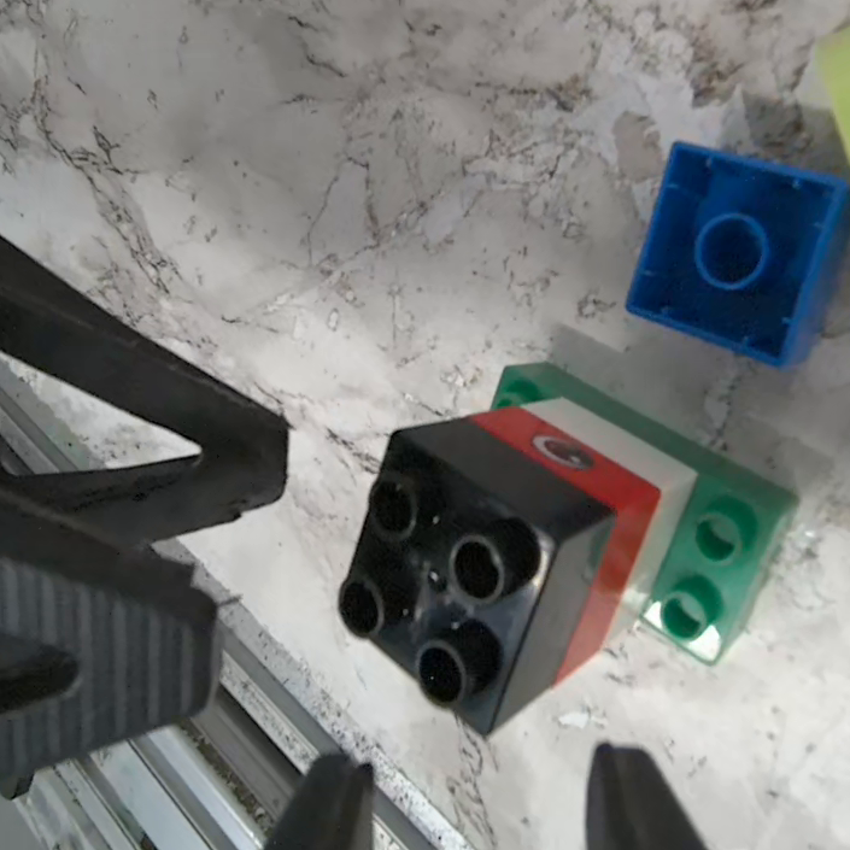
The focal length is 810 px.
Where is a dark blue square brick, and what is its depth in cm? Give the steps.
Location: (752, 224)
Edges: (650, 227), (835, 280)
Apparent span = √((835 − 650)² + (280 − 227)²) = 192 px
Actual span ≈ 3.4 cm
Depth = focal length × actual span / apparent span = 810 × 3.4 / 192 = 14.3 cm
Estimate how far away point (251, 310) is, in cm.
25.5
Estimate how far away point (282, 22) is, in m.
0.244
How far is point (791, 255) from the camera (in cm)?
14.7
